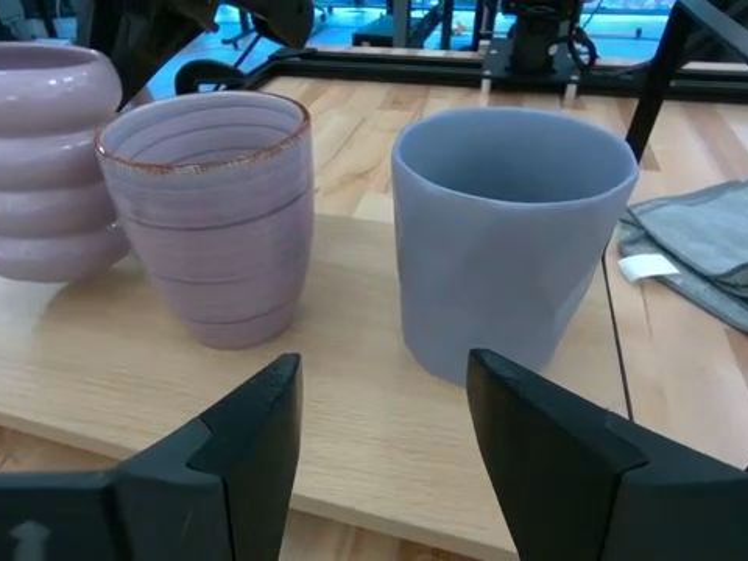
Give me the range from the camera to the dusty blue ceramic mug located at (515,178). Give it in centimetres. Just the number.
23.1

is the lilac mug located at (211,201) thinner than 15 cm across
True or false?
true

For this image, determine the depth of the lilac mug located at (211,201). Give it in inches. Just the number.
7.3

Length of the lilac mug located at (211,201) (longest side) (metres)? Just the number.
0.118

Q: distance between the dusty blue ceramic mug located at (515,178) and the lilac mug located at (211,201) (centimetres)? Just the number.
13.7

